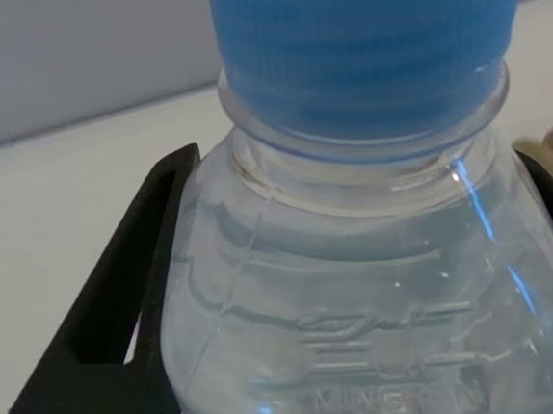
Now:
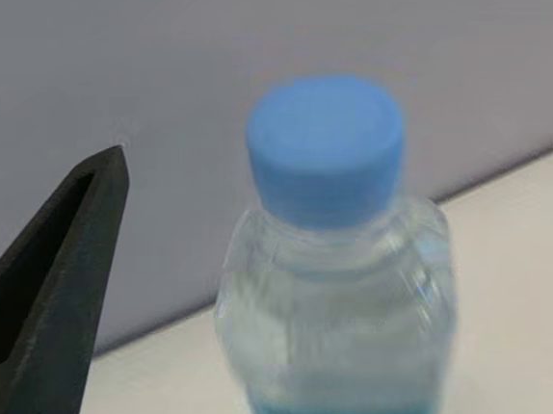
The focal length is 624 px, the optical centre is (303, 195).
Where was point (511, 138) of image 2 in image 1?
out of view
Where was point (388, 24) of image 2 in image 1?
out of view
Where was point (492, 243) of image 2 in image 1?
out of view
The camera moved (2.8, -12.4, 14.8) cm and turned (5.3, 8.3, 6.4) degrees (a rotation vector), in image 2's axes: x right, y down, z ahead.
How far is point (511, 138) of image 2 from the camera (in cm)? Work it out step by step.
In image 1: out of view, so can't triangulate
Depth ≈ 34.6 cm
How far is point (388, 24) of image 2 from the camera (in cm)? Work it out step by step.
In image 1: out of view, so can't triangulate
Depth ≈ 25.2 cm
